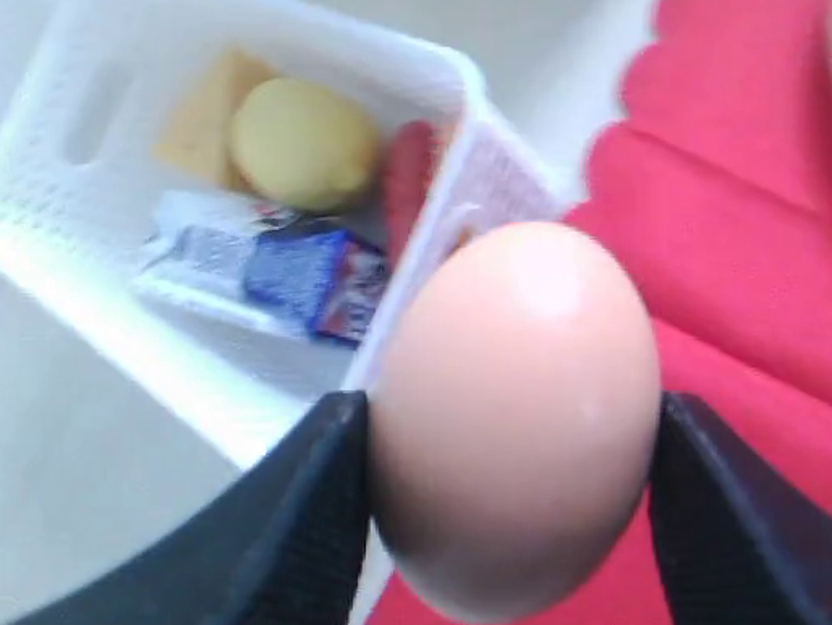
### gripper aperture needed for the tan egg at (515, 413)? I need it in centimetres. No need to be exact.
4 centimetres

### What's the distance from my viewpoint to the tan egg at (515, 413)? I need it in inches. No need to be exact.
4 inches

